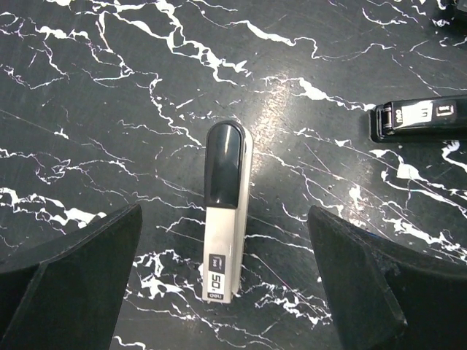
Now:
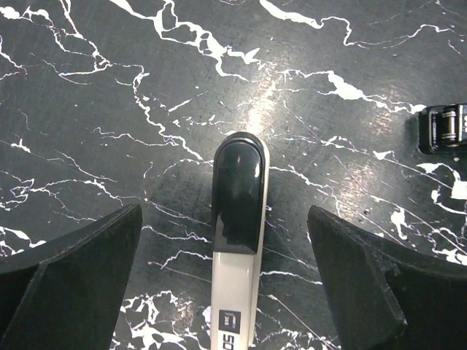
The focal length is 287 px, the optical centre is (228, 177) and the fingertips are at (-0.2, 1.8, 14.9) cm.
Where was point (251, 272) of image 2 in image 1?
[234, 223]
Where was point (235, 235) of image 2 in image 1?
[221, 194]
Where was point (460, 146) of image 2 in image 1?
[396, 134]
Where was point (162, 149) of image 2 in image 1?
[170, 137]
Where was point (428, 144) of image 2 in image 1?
[376, 134]
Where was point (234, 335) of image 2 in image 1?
[220, 275]
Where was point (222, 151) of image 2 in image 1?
[212, 131]
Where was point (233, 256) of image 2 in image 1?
[220, 210]
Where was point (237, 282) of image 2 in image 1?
[223, 231]
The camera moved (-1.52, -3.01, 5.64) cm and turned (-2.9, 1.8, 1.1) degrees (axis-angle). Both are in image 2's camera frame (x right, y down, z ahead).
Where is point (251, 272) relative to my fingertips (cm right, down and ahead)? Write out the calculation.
Match in image 1: (234, 223)
Lens distortion: small
With the camera's turn undone = (234, 223) rotated by (2.9, -1.8, -1.1) degrees = (226, 208)
Shift in y = 208 − 272 = -64 px
Pixels from centre = 208 − 177 = 31 px
Depth = (focal length × move down − pixels from centre × move ahead) / shift = (287 × (-3.01) − 31 × 5.64) / (-64) = (-863.87 − 174.84) / (-64) = -1038.71 / (-64) = 16.2 cm
Right of the camera = (x − centre x) × depth / focal length = (251 − 228) × 16.2 / 287 = 1.3 cm
Down from the camera = (y − centre y) × depth / focal length = (272 − 177) × 16.2 / 287 = 5.4 cm
From the fingertips = (right, down, depth) − fingertips = (1.3, 5.4, 16.2) − (-0.2, 1.8, 14.9) = (1.5, 3.6, 1.3) cm
Is that point where the fingertips would close? no
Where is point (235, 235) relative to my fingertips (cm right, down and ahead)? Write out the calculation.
Match in image 1: (221, 194)
Lens distortion: small
With the camera's turn undone = (221, 194) rotated by (2.9, -1.8, -1.1) degrees = (212, 180)
Shift in y = 180 − 235 = -55 px
Pixels from centre = 180 − 177 = 3 px
Depth = (focal length × move down − pixels from centre × move ahead) / shift = (287 × (-3.01) − 3 × 5.64) / (-55) = (-863.87 − 16.92) / (-55) = -880.79 / (-55) = 16.0 cm
Right of the camera = (x − centre x) × depth / focal length = (235 − 228) × 16.0 / 287 = 0.4 cm
Down from the camera = (y − centre y) × depth / focal length = (235 − 177) × 16.0 / 287 = 3.2 cm
From the fingertips = (right, down, depth) − fingertips = (0.4, 3.2, 16.0) − (-0.2, 1.8, 14.9) = (0.6, 1.4, 1.1) cm
Is that point where the fingertips would close? maybe
